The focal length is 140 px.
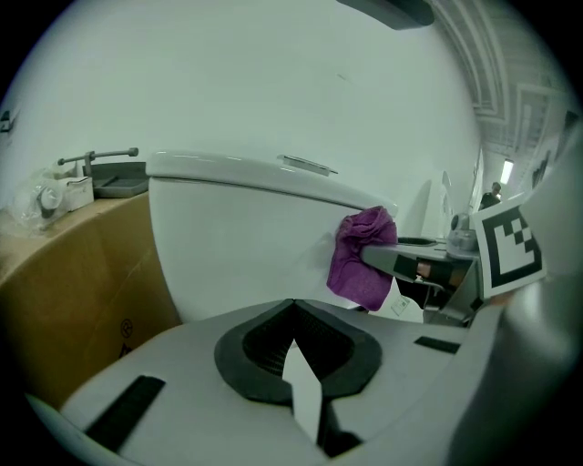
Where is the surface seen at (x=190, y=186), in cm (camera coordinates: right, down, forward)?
(-9.0, -4.1, 10.3)

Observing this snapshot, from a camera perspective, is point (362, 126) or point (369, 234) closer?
point (369, 234)

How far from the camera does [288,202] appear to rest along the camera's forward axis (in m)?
0.14

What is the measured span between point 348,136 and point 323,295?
419 millimetres

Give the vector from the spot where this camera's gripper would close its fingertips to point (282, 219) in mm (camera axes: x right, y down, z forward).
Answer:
(-18, -67, 35)

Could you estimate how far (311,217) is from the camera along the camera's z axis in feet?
0.51

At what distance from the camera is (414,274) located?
103 millimetres

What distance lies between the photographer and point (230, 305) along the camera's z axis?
173 millimetres

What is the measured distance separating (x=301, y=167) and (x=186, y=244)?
0.17 meters

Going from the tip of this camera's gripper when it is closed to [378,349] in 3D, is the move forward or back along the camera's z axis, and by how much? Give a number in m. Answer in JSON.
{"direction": "back", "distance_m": 0.068}

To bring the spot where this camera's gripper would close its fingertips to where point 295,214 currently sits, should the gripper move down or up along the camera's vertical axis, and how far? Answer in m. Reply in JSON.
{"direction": "up", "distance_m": 0.073}

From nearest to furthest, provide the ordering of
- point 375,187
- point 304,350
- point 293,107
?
point 304,350 < point 293,107 < point 375,187

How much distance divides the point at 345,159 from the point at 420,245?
1.062 feet

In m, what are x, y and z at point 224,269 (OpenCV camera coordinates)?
(-0.079, 0.044, 0.148)

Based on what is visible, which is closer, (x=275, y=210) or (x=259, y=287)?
(x=275, y=210)

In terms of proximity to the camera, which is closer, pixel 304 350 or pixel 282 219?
pixel 304 350

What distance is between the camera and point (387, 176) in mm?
440

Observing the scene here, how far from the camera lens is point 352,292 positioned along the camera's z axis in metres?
0.17

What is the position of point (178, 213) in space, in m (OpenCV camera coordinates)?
(-0.107, -0.018, 0.108)

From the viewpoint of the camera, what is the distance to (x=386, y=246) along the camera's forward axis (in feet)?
0.45

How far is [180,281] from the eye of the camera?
0.14 metres

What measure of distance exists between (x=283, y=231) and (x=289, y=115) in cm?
30.9

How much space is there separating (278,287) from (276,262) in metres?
0.04

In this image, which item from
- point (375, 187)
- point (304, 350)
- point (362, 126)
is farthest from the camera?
point (375, 187)

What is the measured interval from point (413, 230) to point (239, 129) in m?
0.95

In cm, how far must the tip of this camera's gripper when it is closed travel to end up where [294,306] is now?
1.4

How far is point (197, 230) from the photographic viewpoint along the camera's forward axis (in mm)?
121
